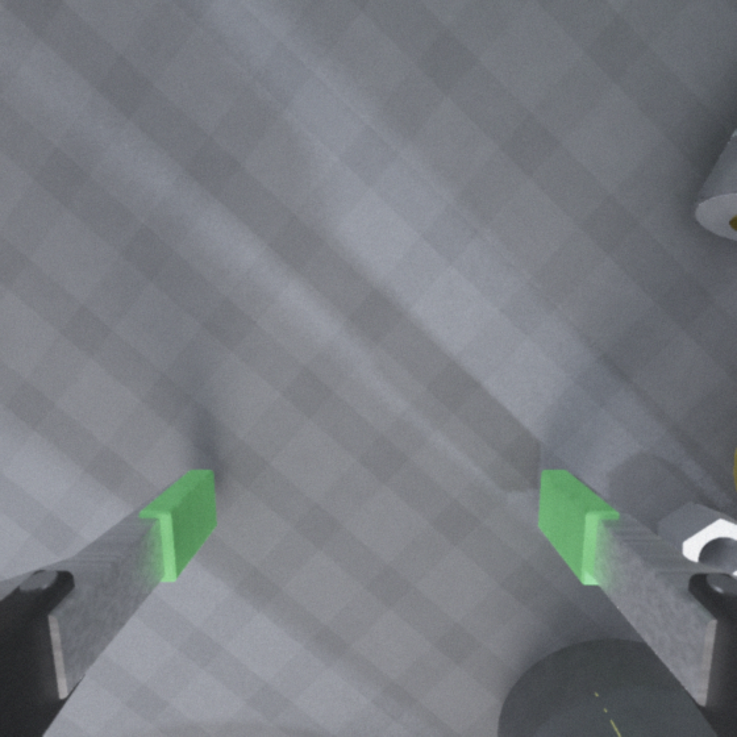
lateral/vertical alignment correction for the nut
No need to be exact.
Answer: Right: 3 inches, down: 0 inches.
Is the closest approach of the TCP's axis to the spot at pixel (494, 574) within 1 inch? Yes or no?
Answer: No.
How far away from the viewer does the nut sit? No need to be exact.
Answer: Roughly 4 inches.
